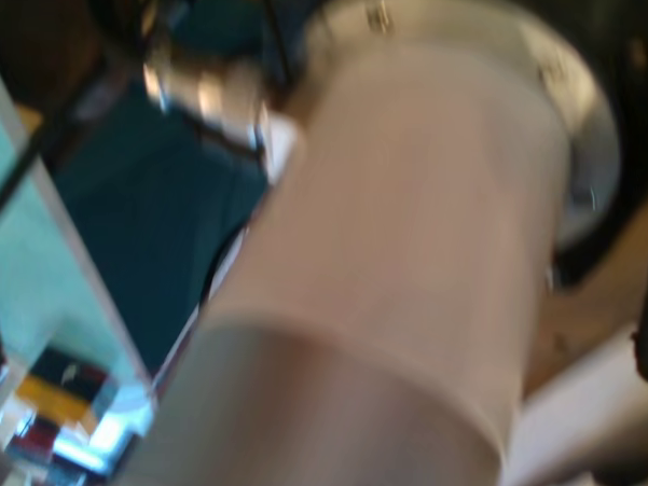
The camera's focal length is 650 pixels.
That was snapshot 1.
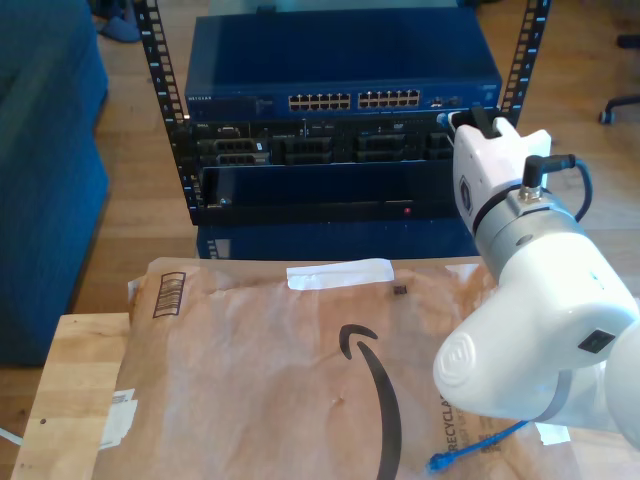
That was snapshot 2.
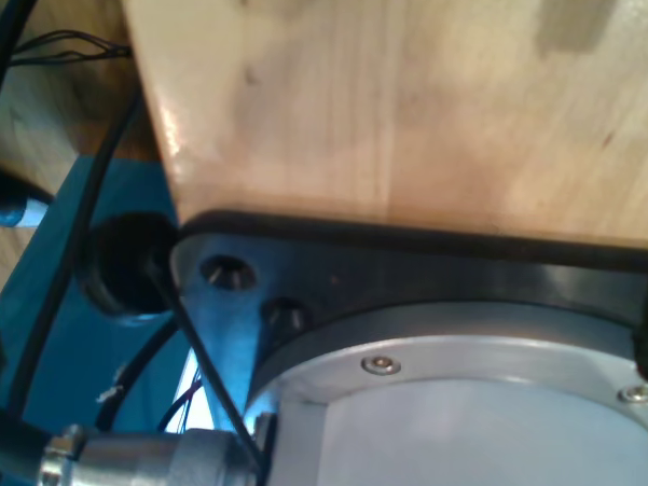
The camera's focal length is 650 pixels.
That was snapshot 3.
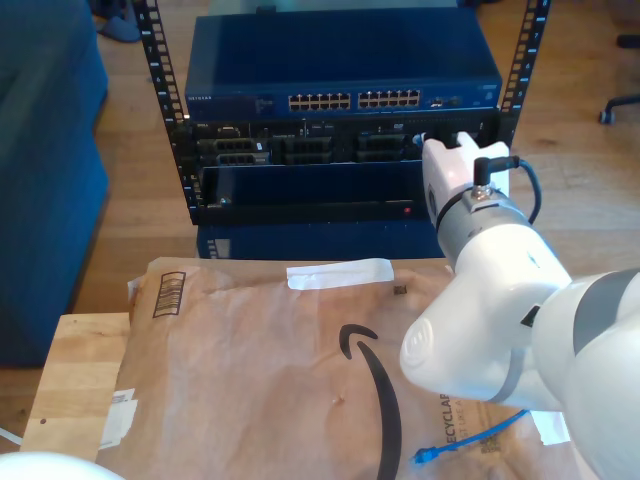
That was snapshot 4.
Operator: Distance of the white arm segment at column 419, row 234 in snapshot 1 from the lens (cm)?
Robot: around 16.0 cm
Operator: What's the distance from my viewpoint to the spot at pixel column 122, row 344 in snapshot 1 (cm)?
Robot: around 66.1 cm
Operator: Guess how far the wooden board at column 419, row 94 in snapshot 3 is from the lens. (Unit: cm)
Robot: around 10.8 cm
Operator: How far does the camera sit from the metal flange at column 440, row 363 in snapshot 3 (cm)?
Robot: around 13.6 cm
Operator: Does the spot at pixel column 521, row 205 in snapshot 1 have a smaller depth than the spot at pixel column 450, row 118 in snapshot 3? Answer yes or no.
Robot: no
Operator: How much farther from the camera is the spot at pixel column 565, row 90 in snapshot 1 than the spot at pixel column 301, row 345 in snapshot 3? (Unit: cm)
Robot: 5.8 cm
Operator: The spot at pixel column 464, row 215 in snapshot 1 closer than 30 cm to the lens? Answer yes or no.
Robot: yes
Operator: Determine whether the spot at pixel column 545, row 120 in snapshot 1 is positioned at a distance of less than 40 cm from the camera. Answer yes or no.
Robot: yes
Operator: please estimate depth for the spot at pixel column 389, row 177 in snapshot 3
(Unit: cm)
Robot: around 12.3 cm
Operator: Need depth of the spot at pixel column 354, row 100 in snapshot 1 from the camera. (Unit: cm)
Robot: around 19.3 cm
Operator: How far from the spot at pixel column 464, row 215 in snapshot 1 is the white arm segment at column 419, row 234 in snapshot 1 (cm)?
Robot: around 1.5 cm
